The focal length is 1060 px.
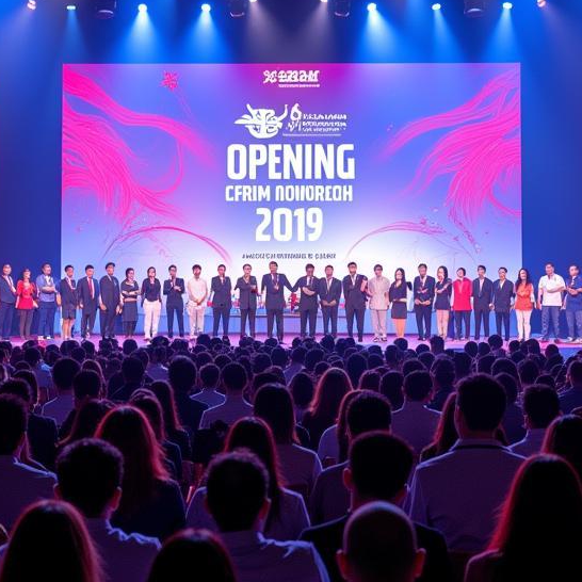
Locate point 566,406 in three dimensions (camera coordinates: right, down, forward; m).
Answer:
(1.94, 0.81, 7.52)

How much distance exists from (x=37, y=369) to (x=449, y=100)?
524 inches

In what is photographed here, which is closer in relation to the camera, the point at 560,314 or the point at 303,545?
the point at 303,545

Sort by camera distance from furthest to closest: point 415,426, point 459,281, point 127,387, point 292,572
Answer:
point 459,281 > point 127,387 > point 415,426 > point 292,572

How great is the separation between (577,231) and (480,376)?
1709 cm

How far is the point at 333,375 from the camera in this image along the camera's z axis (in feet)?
22.8

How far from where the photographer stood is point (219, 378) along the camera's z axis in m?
8.23

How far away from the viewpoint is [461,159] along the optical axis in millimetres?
21080

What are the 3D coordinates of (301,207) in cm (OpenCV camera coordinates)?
(20, -167, 2113)

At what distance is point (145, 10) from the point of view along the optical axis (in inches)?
829

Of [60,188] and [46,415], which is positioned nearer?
[46,415]

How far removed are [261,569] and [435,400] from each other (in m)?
5.90

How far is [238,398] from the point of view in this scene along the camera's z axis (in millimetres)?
7073

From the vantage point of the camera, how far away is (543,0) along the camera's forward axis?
68.4 ft

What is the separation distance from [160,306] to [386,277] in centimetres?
447

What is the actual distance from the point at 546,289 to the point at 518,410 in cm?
1326

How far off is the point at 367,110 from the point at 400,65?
45.0 inches

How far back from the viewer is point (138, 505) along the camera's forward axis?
14.1ft

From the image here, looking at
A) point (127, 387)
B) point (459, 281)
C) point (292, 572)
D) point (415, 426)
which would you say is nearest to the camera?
point (292, 572)

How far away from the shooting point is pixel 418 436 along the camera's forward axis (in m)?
6.71

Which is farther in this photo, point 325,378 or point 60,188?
point 60,188

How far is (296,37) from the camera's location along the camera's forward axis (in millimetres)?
21328

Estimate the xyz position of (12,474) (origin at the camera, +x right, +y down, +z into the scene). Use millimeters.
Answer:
(-1183, 779, 4556)
